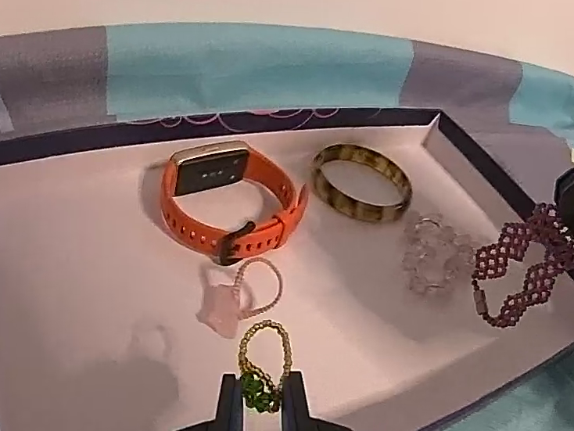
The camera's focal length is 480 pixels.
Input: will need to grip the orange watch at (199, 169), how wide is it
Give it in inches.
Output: 2.6in
